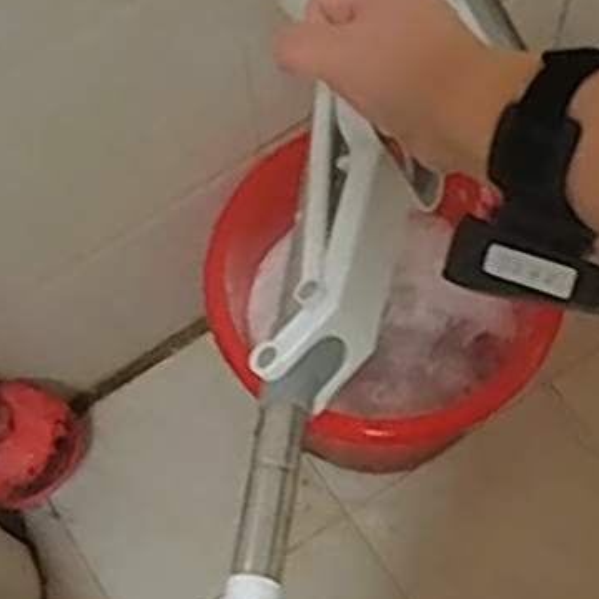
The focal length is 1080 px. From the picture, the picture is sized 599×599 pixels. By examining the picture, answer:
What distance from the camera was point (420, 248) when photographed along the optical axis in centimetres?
121.8

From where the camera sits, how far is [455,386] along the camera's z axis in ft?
4.013

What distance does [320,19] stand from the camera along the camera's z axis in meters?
0.514

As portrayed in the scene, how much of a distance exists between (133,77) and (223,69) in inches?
3.62

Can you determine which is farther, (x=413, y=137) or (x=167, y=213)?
(x=167, y=213)

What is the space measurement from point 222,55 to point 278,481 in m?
0.662

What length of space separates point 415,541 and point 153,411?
1.201ft

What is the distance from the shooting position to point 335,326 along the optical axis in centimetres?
49.3

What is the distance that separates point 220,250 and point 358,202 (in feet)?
1.927

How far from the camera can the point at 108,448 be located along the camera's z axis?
4.421 ft

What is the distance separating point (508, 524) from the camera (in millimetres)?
1316

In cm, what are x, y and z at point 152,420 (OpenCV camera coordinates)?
(-18.8, 15.4, 135.7)

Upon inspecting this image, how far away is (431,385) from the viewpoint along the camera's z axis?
1.228m

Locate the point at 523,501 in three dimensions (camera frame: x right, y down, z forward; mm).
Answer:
(276, 250, 1324)

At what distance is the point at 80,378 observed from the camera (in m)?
1.353

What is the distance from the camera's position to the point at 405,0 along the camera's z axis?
1.581 ft

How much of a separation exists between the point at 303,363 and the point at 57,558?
0.912 m

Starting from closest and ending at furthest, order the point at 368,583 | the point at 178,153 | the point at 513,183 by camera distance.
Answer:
the point at 513,183, the point at 178,153, the point at 368,583

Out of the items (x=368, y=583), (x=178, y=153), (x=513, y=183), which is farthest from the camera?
(x=368, y=583)

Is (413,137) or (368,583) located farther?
(368,583)

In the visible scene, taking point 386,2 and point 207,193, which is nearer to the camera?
point 386,2

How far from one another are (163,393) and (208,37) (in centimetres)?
50.3

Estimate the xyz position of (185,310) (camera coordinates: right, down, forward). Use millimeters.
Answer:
(-143, 14, 1346)
